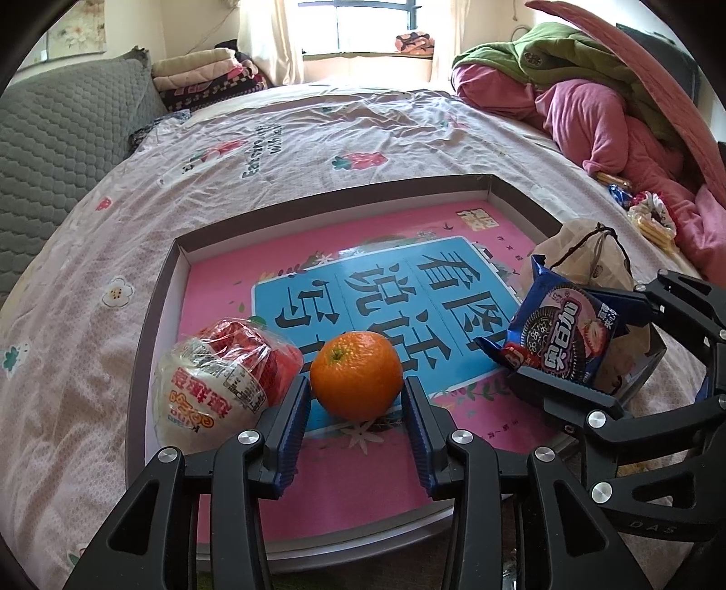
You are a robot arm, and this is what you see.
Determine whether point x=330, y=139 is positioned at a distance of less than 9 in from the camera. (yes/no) no
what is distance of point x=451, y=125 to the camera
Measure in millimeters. 426 mm
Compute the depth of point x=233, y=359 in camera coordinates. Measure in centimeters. 9.8 cm
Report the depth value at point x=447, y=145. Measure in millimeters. 366 mm
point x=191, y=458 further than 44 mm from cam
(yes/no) yes
